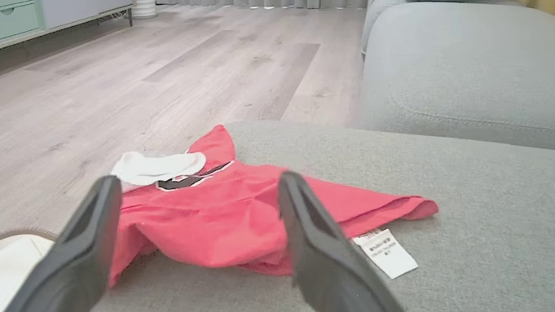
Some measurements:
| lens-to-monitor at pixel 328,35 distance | not in frame |
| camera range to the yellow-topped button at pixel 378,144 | not in this picture |
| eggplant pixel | no eggplant visible |
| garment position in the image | 213,224 |
